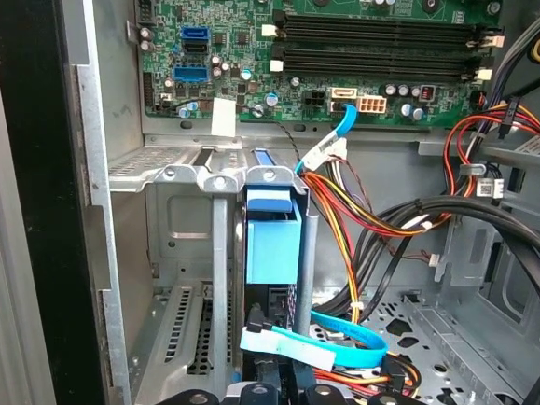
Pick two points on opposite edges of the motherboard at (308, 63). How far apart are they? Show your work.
True size ≈ 23.6 cm
Opposite edges: (140, 63), (491, 63)
Size in pixels = 491 − 140 = 351 px
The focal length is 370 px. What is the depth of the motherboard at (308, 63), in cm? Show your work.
Depth = focal length × true size / size in pixels = 370 × 23.6 / 351 = 24.9 cm
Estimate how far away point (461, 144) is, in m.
0.28
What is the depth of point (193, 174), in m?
0.14
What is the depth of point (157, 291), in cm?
30.5
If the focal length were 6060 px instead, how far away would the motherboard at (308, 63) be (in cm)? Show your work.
Depth = focal length × true size / size in pixels = 6060 × 23.6 / 351 = 407.5 cm
